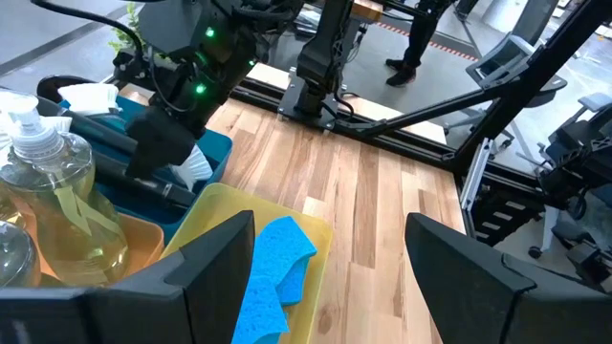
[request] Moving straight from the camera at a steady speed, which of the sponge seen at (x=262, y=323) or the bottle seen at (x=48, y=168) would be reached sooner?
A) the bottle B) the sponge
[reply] A
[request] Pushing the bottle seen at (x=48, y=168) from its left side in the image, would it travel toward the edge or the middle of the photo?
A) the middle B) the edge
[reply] A
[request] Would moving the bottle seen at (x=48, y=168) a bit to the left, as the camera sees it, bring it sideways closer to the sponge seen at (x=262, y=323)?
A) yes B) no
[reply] B
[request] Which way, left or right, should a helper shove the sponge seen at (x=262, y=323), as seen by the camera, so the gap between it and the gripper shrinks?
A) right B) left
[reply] A
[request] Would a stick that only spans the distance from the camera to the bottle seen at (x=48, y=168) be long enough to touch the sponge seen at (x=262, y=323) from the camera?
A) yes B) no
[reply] B
